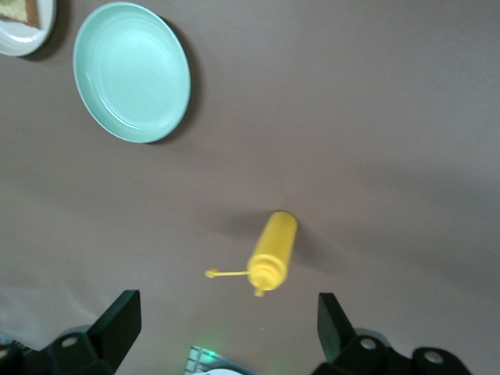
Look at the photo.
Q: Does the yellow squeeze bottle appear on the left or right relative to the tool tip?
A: right
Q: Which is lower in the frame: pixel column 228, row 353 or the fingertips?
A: pixel column 228, row 353
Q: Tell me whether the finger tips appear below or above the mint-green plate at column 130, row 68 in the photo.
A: below
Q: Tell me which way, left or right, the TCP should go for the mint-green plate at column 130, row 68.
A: left
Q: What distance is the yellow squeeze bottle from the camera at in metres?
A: 0.362 metres
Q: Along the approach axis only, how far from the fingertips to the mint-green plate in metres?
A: 0.334 metres
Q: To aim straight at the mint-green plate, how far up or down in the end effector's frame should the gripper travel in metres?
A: up 0.211 metres
